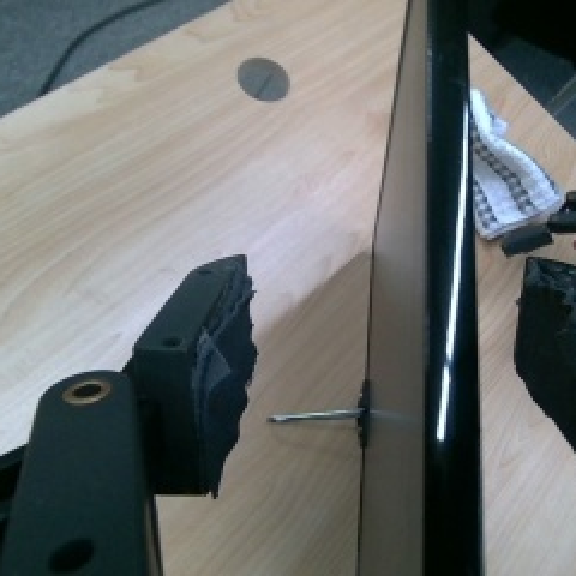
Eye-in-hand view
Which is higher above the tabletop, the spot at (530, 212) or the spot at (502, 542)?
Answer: The spot at (530, 212)
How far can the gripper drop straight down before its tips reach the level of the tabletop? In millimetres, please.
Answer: 291 mm
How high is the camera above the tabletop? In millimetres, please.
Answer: 389 mm
